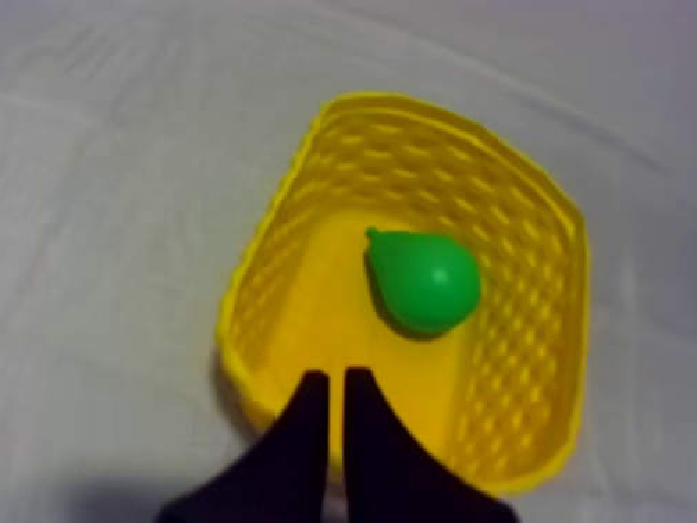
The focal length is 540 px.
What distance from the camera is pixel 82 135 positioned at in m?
0.33

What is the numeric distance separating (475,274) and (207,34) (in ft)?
0.97

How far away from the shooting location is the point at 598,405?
37.3cm

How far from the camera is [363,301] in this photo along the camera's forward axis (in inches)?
13.45

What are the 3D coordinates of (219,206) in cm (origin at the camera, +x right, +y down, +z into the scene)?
(-8.4, -3.6, 34.3)

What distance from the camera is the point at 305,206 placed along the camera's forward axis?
320 mm

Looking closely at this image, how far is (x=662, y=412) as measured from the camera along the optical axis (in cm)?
39.3

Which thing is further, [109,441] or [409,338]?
[409,338]

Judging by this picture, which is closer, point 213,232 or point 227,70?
point 213,232

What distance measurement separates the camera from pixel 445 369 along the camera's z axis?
1.108 feet

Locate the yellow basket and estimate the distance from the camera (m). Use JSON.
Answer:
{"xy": [518, 348], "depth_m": 0.309}

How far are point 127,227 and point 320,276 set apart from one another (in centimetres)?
12.5

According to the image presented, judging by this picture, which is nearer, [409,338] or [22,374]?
[22,374]

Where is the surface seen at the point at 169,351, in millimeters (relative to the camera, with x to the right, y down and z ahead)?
(-100, 50, 288)

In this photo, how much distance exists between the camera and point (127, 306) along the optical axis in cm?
29.1

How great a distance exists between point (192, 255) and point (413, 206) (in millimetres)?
149

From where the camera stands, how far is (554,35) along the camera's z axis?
1.593 ft

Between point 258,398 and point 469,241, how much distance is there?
21.7 cm
